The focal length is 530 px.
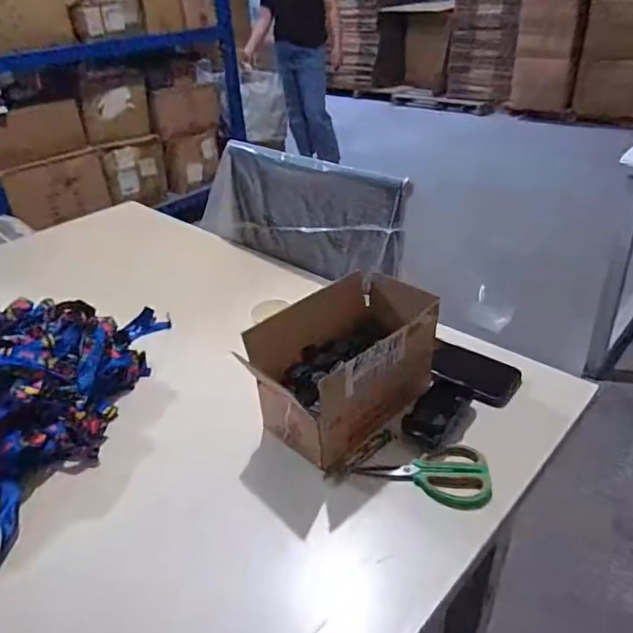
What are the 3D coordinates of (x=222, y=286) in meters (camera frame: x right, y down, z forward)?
(-0.189, -0.060, 1.065)

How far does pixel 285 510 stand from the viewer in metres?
0.575

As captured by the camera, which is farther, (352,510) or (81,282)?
(81,282)

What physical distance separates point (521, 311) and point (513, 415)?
5.096 feet

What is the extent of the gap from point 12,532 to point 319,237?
66.4 centimetres

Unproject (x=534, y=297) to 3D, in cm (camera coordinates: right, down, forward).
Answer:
(85.0, -7.6, 206.5)

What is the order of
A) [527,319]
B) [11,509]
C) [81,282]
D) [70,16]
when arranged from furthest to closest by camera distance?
1. [70,16]
2. [527,319]
3. [81,282]
4. [11,509]

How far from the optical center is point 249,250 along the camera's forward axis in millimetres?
1134

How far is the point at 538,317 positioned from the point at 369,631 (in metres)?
1.796

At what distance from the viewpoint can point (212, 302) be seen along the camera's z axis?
3.443 ft

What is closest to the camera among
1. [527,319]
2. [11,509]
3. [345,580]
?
[345,580]

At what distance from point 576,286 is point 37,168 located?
2.409 metres

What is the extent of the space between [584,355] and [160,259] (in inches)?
58.57

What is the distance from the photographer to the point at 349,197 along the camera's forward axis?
36.91 inches

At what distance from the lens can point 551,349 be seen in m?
1.981

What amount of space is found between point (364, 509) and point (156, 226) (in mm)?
784

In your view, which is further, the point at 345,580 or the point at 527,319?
the point at 527,319

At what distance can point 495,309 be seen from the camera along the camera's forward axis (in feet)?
7.179

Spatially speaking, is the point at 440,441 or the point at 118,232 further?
the point at 118,232

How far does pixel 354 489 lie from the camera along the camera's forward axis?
1.934ft

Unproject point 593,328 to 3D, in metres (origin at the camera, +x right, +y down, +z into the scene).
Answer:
(0.954, 0.040, 1.823)

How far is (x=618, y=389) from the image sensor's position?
1809 millimetres

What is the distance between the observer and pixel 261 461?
637 mm
